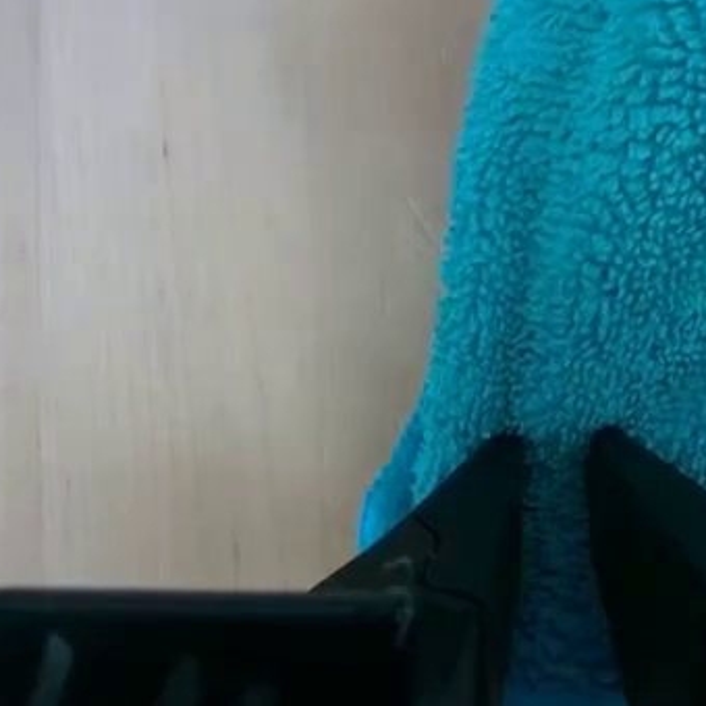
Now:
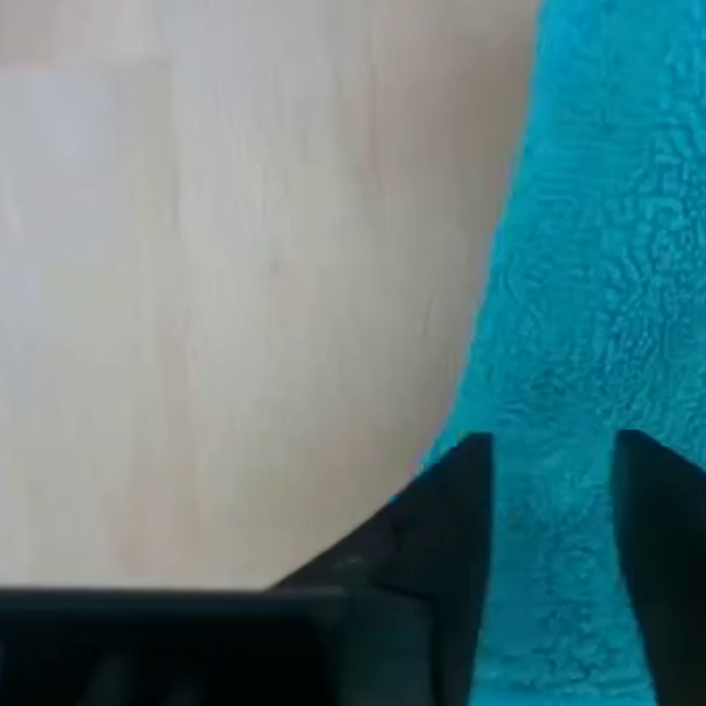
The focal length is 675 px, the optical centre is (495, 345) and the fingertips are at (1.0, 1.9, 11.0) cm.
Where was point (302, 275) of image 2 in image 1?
[201, 173]
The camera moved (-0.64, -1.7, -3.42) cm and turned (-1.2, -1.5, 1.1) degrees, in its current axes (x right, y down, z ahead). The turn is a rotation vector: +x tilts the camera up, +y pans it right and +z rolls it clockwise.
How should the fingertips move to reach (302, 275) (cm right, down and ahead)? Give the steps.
In image 1: (201, 173)
Lens distortion: small
With the camera's turn undone = (201, 173) rotated by (1.2, 1.5, -1.1) degrees = (217, 165)
Disparity in y = 165 - 275 = -110 px
Pixels from centre = 165 - 345 = -180 px
Depth = (focal length · move down - pixels from centre · move ahead) / disparity = (675 · (-1.7) - (-180) · (-3.42)) / (-110) = (-1147.5 - 615.6) / (-110) = -1763.1 / (-110) = 16.0 cm
Right of the camera = (x - centre x) · depth / focal length = (302 - 495) · 16.0 / 675 = -4.6 cm
Down from the camera = (y - centre y) · depth / focal length = (275 - 345) · 16.0 / 675 = -1.7 cm
Offset = (right, down, depth) - fingertips = (-4.6, -1.7, 16.0) - (1.0, 1.9, 11.0) = (-5.6, -3.6, 5.0) cm
Between the fingers? no
